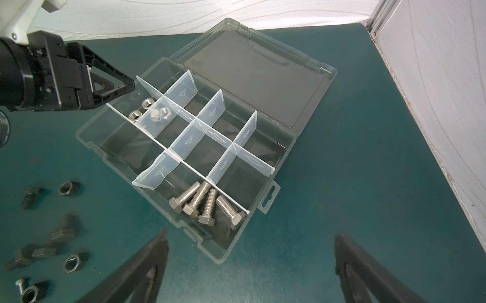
> What's the distance between the gripper's fingertips and the black nut near (x=68, y=190)? Measure in cm. Number only.
35.9
> Camera distance of the bolt near (x=191, y=210)? Measure in cm. Number only.
25.2
> Work out how far left or right the bolt near (x=191, y=210) is from the claw. Measure in cm.
8.4 left
